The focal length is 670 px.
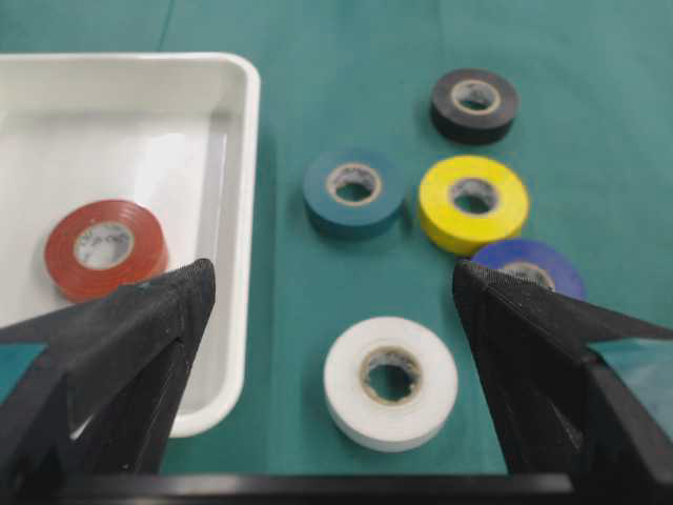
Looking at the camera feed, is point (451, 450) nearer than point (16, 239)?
Yes

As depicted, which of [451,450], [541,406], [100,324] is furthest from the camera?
[451,450]

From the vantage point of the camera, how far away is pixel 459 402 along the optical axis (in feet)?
1.306

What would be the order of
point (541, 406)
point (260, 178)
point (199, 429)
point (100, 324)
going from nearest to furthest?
point (100, 324) < point (541, 406) < point (199, 429) < point (260, 178)

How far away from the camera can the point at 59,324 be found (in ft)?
0.358

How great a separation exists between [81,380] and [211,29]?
0.541 m

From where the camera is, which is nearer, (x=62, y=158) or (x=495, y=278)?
(x=495, y=278)

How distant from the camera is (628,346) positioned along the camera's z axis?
101 millimetres

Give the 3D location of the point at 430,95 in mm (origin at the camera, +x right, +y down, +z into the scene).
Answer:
(85, -124, 545)

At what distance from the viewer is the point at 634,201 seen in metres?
0.487

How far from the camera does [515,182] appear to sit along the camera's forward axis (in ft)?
1.538

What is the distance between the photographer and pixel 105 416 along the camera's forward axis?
128 mm

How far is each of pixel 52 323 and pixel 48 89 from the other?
17.98 inches

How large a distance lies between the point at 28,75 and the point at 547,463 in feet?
1.622

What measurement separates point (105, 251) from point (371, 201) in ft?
0.600

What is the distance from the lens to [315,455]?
38.0 centimetres

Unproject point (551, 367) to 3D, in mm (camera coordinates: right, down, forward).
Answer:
(37, 20, 110)

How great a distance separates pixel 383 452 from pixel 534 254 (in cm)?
16.3

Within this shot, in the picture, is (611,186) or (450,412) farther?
(611,186)

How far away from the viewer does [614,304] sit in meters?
0.437

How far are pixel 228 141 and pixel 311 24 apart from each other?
0.510 feet

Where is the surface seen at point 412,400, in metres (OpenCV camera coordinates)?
(0.048, 0.086, 0.376)

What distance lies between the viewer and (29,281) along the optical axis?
438 millimetres
